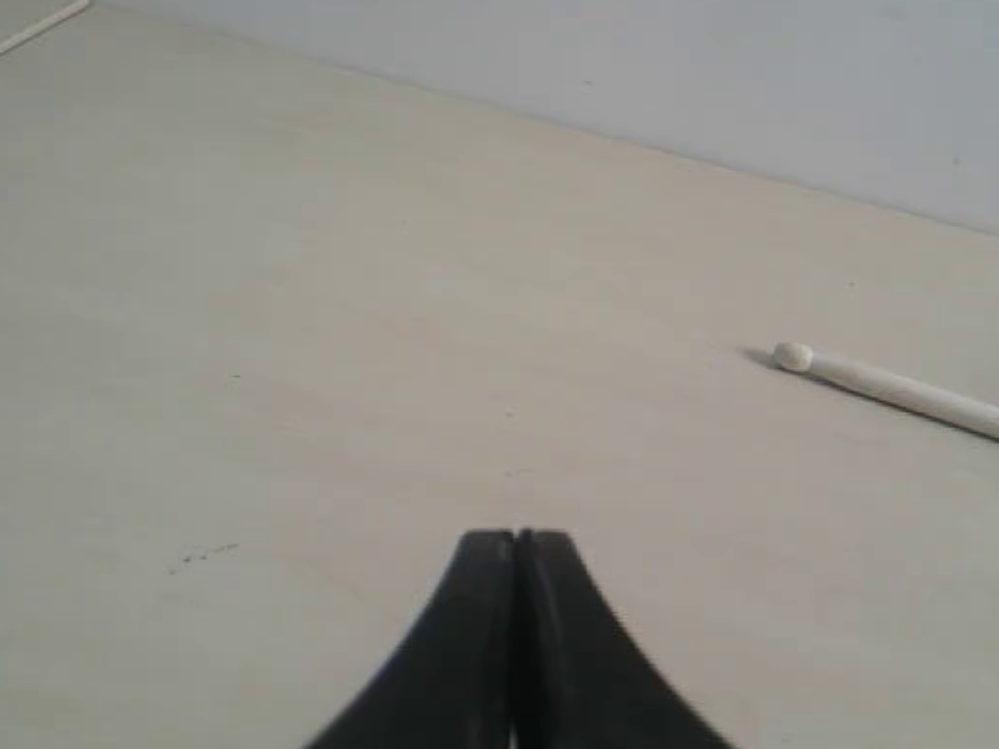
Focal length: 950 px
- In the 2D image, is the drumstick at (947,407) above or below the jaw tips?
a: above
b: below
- a: above
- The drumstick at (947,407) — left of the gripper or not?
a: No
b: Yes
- a: No
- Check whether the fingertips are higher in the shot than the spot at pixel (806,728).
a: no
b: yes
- b: yes
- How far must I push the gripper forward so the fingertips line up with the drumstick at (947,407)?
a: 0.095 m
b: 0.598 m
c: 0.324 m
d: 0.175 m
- c: 0.324 m
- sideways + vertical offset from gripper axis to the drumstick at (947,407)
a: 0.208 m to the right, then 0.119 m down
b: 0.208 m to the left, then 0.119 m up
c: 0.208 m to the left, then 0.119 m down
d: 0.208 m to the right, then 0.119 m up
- a: 0.208 m to the right, then 0.119 m down
